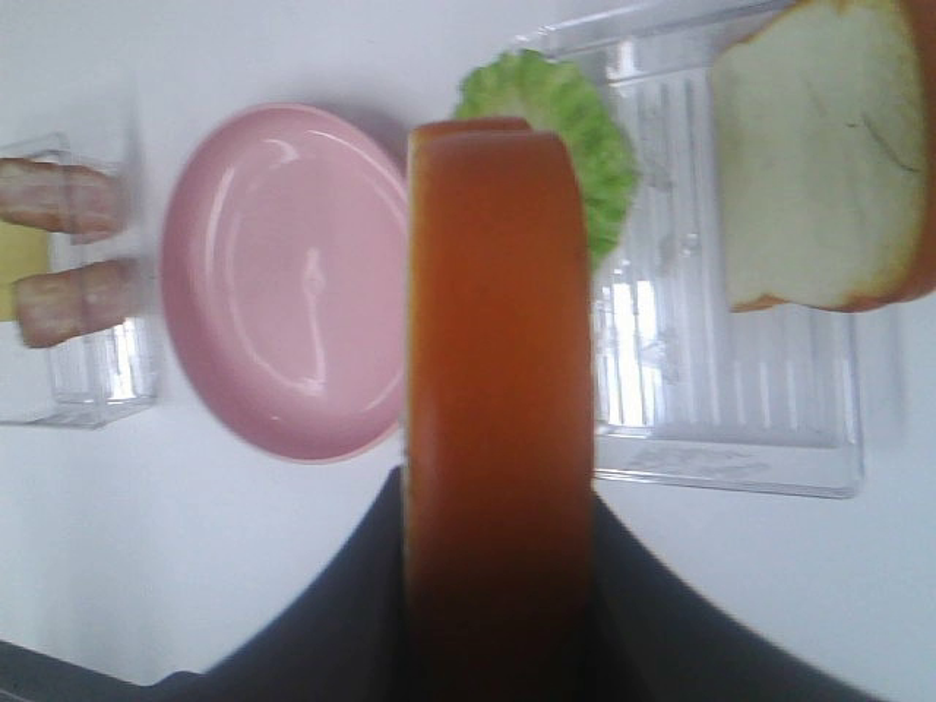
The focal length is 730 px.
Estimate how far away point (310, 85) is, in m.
0.433
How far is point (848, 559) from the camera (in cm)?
32.6
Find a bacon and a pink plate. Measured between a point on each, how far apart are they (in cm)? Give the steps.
Bacon: at (47, 196), depth ≈ 46.4 cm
Pink plate: at (284, 244), depth ≈ 44.8 cm
Offset in the image plane ≈ 15.5 cm
Depth offset = 46.4 − 44.8 = 1.6 cm
Distance = √(offset in the image plane² + depth offset²) = √(15.5² + 1.6²) = 15.6 cm
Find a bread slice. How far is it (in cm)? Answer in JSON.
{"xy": [824, 98], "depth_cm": 24.2}
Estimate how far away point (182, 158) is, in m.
0.488
